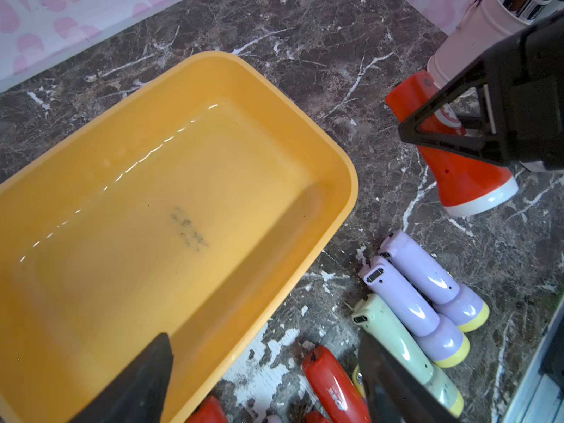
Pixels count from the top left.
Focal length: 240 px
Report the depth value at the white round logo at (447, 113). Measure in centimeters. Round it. 19cm
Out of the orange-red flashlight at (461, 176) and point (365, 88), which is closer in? the orange-red flashlight at (461, 176)
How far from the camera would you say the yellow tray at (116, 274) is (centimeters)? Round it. 25cm
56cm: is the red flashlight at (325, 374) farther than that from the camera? nope
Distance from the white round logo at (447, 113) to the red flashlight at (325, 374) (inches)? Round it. 9in
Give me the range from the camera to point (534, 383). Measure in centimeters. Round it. 31cm
